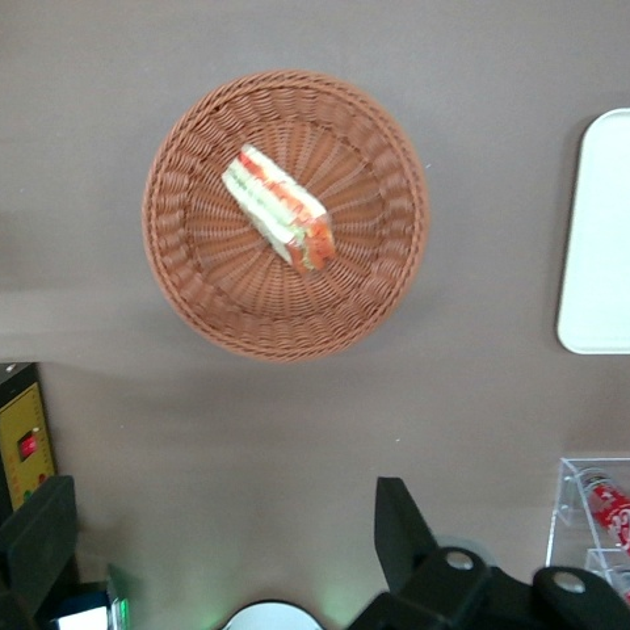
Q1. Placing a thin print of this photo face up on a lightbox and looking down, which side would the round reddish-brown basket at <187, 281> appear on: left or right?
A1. left

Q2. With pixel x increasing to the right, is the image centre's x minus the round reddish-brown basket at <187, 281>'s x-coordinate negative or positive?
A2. positive

